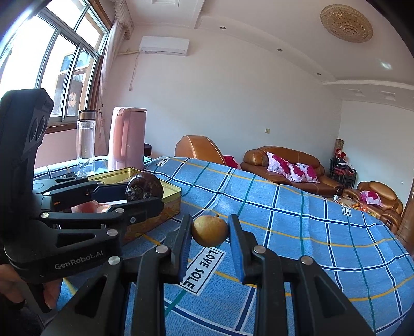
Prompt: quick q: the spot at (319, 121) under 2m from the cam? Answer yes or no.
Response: No.

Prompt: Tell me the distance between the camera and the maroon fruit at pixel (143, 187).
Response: 0.14m.

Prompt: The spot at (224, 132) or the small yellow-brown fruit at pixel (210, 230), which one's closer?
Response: The small yellow-brown fruit at pixel (210, 230).

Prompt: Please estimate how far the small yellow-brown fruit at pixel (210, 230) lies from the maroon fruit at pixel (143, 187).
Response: 0.08m.

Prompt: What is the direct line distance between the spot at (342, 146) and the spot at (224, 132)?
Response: 3.41m.

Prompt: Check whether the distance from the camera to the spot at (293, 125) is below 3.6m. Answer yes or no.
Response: Yes.

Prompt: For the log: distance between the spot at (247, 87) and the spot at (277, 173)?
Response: 1.59m.

